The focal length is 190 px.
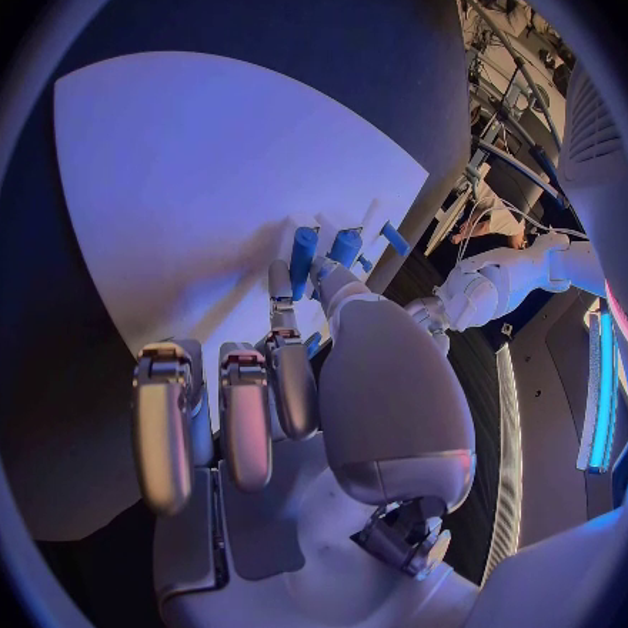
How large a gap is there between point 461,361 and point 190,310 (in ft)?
7.38

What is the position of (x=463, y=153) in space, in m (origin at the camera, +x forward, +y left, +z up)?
(0.333, -0.372, 0.329)

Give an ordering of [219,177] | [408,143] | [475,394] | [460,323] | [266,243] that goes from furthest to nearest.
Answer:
[475,394] > [460,323] > [408,143] > [266,243] > [219,177]

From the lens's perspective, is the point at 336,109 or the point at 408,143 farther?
the point at 408,143

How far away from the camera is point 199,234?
3.26 inches

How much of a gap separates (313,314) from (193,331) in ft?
0.60

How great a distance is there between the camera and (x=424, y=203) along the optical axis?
36.3 cm

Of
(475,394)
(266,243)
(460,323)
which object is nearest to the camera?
(266,243)

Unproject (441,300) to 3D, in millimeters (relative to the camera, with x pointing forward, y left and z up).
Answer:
(345, -263, 24)

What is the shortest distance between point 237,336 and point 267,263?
0.215 ft

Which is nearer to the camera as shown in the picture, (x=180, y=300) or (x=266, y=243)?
(x=180, y=300)

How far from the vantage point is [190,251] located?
84mm

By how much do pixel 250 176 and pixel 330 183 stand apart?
0.06 meters

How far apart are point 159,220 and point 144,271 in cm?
2.2

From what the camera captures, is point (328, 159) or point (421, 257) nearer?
point (328, 159)

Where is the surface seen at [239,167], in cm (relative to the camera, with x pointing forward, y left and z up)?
(7.6, 3.5, 5.5)

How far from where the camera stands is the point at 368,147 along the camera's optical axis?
12.7cm

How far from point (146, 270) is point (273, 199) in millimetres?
74

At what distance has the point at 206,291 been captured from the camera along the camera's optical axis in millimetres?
108

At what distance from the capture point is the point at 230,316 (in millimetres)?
142

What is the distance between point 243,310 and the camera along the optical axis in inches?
5.92

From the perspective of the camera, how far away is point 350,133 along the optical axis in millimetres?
106

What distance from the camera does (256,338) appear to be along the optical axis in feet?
0.65
